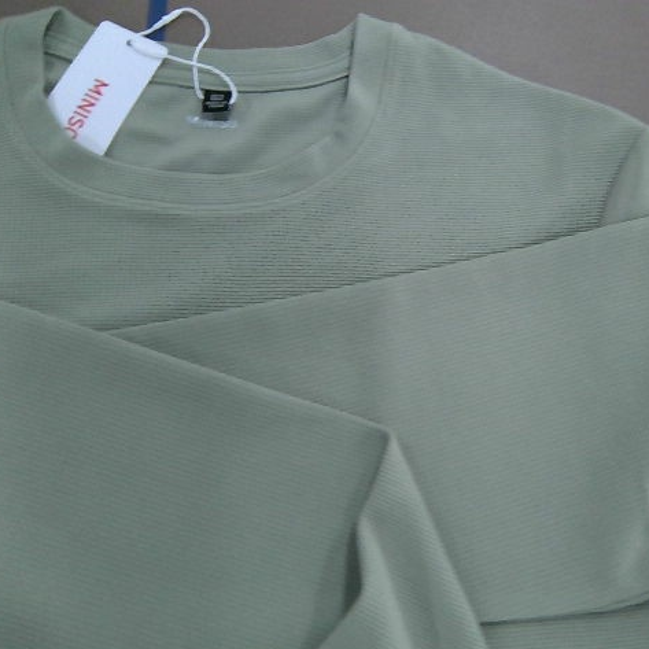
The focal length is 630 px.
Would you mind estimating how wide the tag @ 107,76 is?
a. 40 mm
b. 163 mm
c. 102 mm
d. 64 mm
a
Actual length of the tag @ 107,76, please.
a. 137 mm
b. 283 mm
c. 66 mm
c
